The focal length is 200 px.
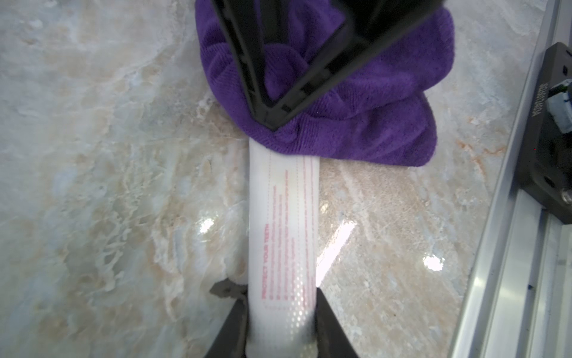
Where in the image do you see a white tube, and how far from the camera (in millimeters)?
(283,223), 91 millimeters

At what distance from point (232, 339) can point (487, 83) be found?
0.912 ft

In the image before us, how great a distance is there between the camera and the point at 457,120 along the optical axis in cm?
16.7

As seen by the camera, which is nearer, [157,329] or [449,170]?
[157,329]

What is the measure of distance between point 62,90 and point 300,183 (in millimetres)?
135

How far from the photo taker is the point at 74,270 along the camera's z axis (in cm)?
8.8

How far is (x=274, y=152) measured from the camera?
106mm

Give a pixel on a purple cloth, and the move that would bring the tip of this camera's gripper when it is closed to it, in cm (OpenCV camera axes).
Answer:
[356, 102], offset (3.8, -8.8, 0.9)

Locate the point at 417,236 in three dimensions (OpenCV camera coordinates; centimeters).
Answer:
(8.7, 3.4, 13.0)

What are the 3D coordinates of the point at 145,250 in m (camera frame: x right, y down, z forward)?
(-0.065, 0.032, 0.095)

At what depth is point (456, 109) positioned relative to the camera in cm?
17.0

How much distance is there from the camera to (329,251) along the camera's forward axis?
11.4 cm

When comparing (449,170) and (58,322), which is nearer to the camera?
(58,322)

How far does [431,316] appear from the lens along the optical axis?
0.385 ft

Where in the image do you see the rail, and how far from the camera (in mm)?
(495, 279), 134 mm

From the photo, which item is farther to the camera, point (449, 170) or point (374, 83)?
point (449, 170)

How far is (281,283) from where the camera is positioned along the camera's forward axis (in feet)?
0.267

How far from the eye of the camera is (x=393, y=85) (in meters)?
0.108

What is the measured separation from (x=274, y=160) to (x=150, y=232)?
0.226 feet

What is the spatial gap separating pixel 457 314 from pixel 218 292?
0.142 m
